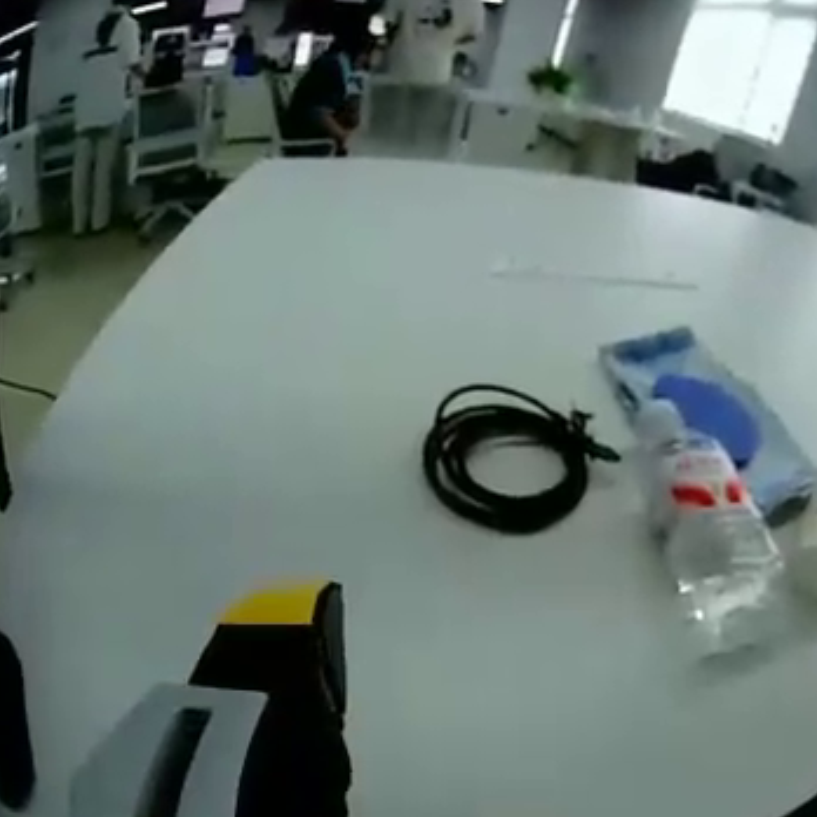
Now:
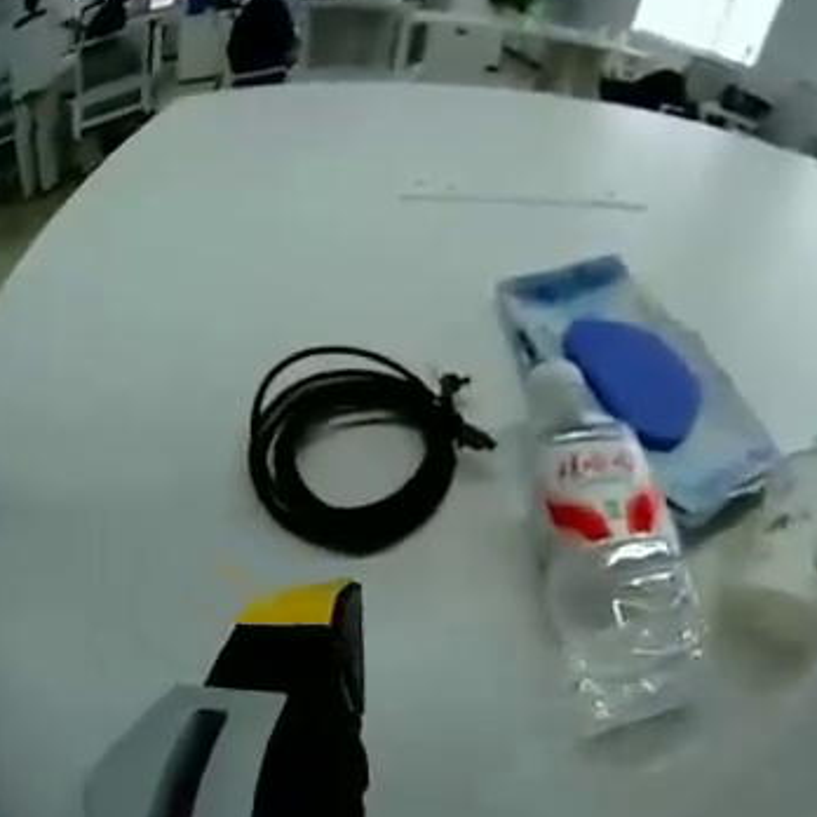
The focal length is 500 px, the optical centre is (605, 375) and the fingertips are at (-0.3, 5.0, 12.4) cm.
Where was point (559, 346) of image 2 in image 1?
[651, 395]
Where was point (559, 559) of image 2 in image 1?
[680, 526]
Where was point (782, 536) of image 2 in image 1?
out of view
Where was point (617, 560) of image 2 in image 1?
[723, 522]
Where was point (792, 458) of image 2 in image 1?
out of view
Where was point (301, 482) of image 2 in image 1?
[474, 481]
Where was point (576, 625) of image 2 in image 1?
[691, 575]
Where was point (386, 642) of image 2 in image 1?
[535, 599]
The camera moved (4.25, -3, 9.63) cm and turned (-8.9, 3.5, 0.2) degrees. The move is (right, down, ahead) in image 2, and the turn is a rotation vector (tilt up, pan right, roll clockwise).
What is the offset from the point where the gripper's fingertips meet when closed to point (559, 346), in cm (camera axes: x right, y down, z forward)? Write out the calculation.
Same point in image 1: (651, 395)
Lens distortion: small
Corrected for the turn = (651, 395) rotated by (8.9, -3.5, -0.2) degrees = (620, 317)
Shift in x = 620 - 559 = 61 px
Pixels from centre = 620 - 605 = 15 px
Depth = (focal length * move right - pixels from centre * move ahead) / shift = (500 * 4.25 - 15 * 9.63) / 61 = (2125 - 144.45) / 61 = 1980.55 / 61 = 32.5 cm
Right of the camera = (x - centre x) * depth / focal length = (559 - 605) * 32.5 / 500 = -3.0 cm
Down from the camera = (y - centre y) * depth / focal length = (346 - 375) * 32.5 / 500 = -1.9 cm
From the fingertips = (right, down, depth) - fingertips = (-3.0, -1.9, 32.5) - (-0.3, 5.0, 12.4) = (-2.7, -6.9, 20.1) cm
If I closed now, would that point be between the fingertips? no
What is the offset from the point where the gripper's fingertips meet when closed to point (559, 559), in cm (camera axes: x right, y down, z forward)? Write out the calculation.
Same point in image 1: (680, 526)
Lens distortion: small
Corrected for the turn = (680, 526) rotated by (8.9, -3.5, -0.2) degrees = (647, 443)
Shift in y = 443 - 559 = -116 px
Pixels from centre = 443 - 375 = 68 px
Depth = (focal length * move down - pixels from centre * move ahead) / shift = (500 * (-3) - 68 * 9.63) / (-116) = (-1500 - 654.84) / (-116) = -2154.84 / (-116) = 18.6 cm
Right of the camera ≈ -1.8 cm
Down from the camera ≈ 7.2 cm
From the fingertips = (right, down, depth) - fingertips = (-1.8, 7.2, 18.6) - (-0.3, 5.0, 12.4) = (-1.5, 2.2, 6.2) cm
If I closed now, would that point be between the fingertips? no
